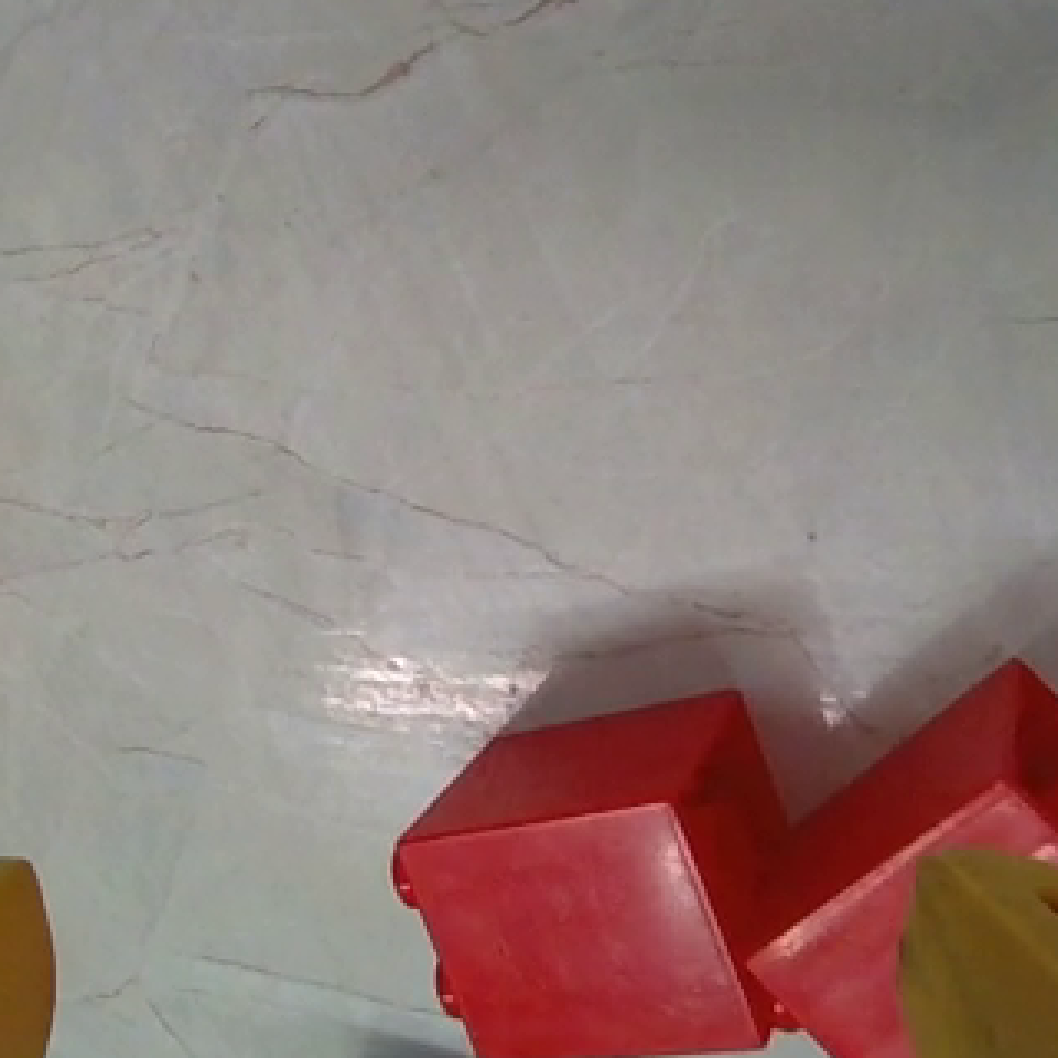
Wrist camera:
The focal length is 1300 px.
From the image, the width of the red lego seen at (x=580, y=877) is estimated at 0.042 m.
From the lens, the red lego seen at (x=580, y=877) is about 0.150 m away.
